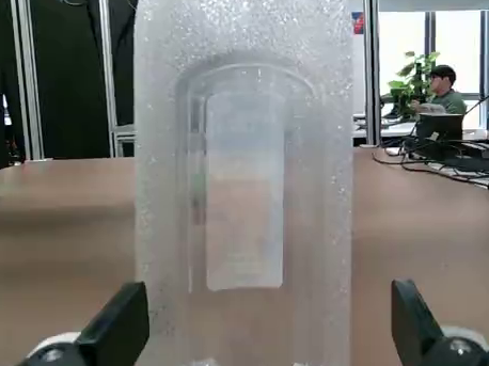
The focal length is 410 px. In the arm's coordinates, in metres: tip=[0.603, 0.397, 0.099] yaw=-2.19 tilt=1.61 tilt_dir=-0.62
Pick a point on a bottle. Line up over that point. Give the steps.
Bottle: pixel (243, 21)
Spot straight below the gripper: (273, 286)
Error right in the image ≈ -0.007 m
Error up in the image ≈ -0.009 m, ignoring height (the point only appears above the landing spot because of the viewpoint)
Image right, in the arm's axes = (cos(yaw), sin(yaw)) = (cos(-2.19), sin(-2.19)) = (-0.580, -0.814)
Image up, in the arm's axes = (-sin(yaw), cos(yaw)) = (0.814, -0.580)
Move = error right * image right + error up * image up = -0.007 * (-0.580, -0.814) + (-0.009) * (0.814, -0.580) = (-0.003, 0.011) m
Target = tip + move = (0.603, 0.397) + (-0.003, 0.011) = (0.600, 0.408) m
Distance to move = sqrt((-0.003)^2 + 0.011^2) = 0.011 m
Lined up before moving (within 0.02 m)? 0.011 < 0.02, so yes
